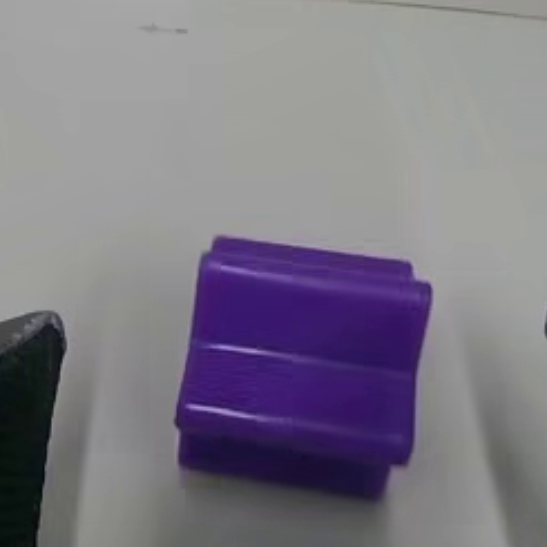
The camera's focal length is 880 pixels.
Measured across, the purple cube near (306,336) comes to 3.0 cm.
Relative to the camera, the purple cube near (306,336) sits at a depth of 11.8 cm.
